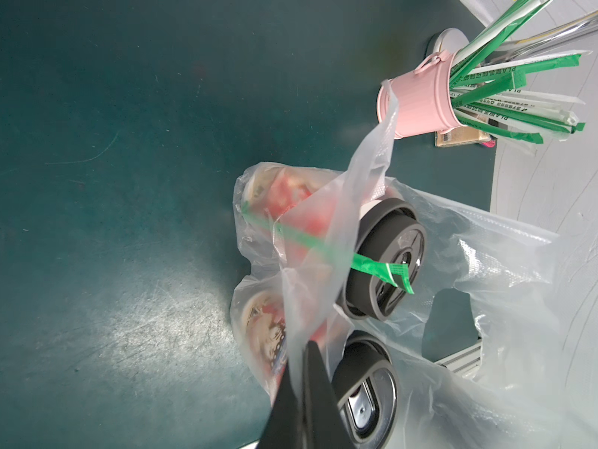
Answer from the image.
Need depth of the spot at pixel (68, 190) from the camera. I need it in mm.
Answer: about 216mm
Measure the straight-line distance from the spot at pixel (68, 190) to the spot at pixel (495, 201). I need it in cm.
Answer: about 82.3cm
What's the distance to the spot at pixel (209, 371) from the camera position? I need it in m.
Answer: about 0.296m
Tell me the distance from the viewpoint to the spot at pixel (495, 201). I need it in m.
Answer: about 0.640m
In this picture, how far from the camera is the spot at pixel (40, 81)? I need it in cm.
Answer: about 20.0cm
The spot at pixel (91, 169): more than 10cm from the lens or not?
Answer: yes
